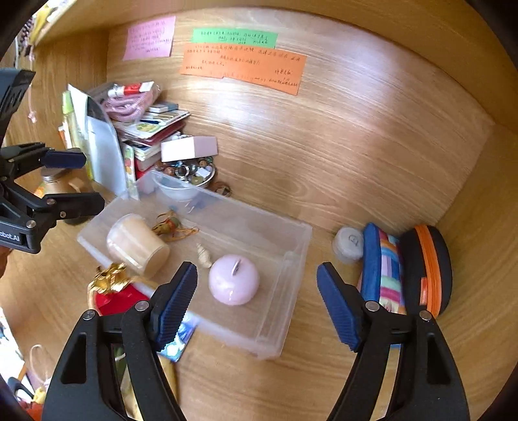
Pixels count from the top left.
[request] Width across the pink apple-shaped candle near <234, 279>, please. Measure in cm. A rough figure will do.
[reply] About 6 cm, judging by the image.
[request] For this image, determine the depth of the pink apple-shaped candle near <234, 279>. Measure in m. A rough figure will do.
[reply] Maybe 0.22 m.
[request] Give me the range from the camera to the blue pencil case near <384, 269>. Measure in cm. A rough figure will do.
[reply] I'd estimate 23 cm.
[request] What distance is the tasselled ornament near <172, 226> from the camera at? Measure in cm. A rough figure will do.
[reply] Its depth is about 29 cm.
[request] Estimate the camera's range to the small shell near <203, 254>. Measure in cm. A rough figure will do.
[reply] Its depth is about 27 cm.
